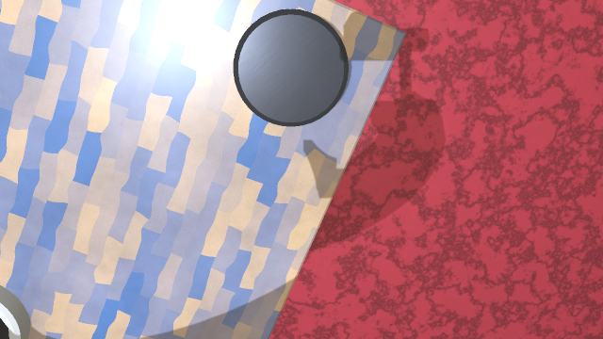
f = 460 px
What's the depth of the can at column 290, row 67 in this frame? Answer in metres.
=> 0.33 metres
What's the depth of pixel column 355, row 176 in this frame? Answer in metres.
=> 1.26 metres
What's the depth of pixel column 403, row 323 in this frame? Answer in metres.
=> 1.42 metres
What's the depth of pixel column 559, row 260 in this frame? Answer in metres.
=> 1.38 metres
